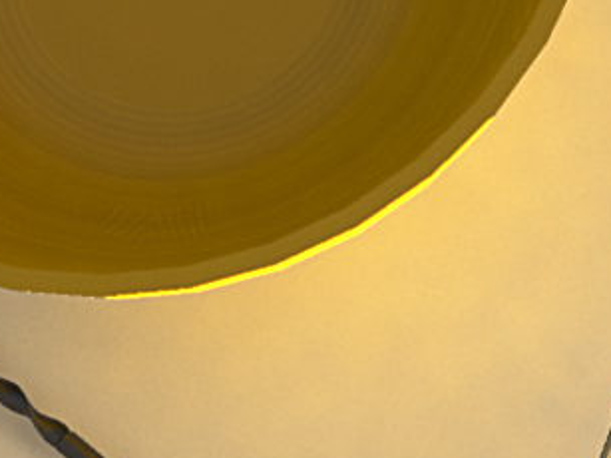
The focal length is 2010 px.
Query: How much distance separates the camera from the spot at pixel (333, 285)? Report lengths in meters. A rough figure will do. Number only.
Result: 0.31
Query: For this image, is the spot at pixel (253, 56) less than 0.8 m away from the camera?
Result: Yes
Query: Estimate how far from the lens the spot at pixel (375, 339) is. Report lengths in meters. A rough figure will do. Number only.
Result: 0.30
